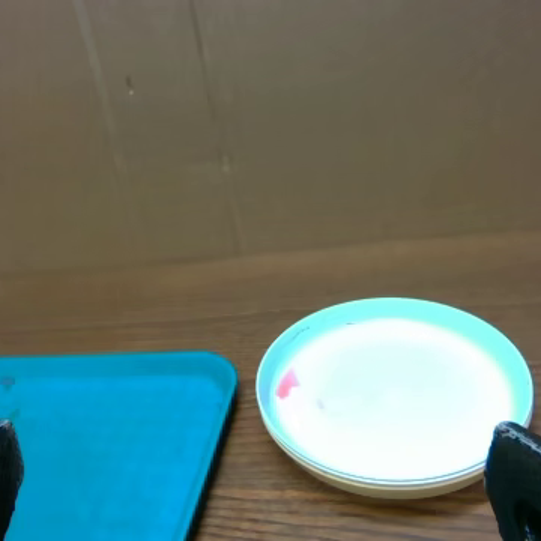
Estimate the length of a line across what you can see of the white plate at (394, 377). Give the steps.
Real size ~ 17.8 cm
Edge pixels: (257, 387), (533, 401)
Size in pixels = sqrt((533 - 257)**2 + (401 - 387)**2) = 276 px
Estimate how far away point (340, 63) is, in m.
0.529
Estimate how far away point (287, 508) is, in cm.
29.0
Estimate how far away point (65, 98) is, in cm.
61.3
